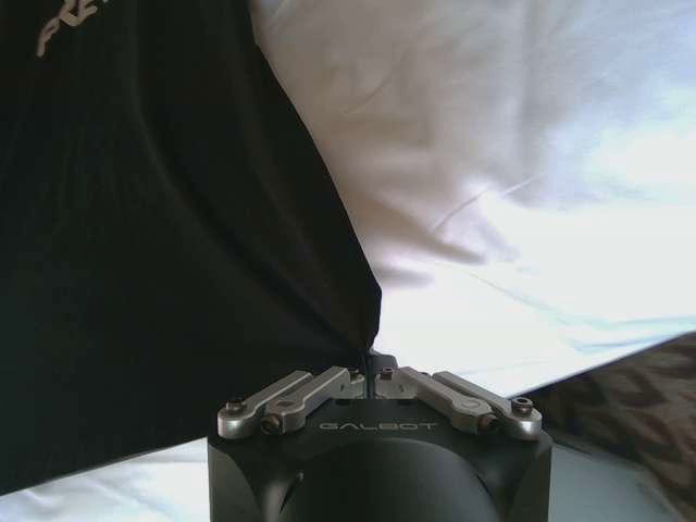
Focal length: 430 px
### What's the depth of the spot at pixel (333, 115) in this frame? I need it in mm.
Roughly 240 mm.

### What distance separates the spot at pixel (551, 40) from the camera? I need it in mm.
Its depth is about 188 mm.

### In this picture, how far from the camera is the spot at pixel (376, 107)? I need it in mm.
229 mm from the camera.

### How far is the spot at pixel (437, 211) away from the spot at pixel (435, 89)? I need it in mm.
About 61 mm apart.

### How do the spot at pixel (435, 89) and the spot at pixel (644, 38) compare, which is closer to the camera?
The spot at pixel (644, 38), by the look of it.

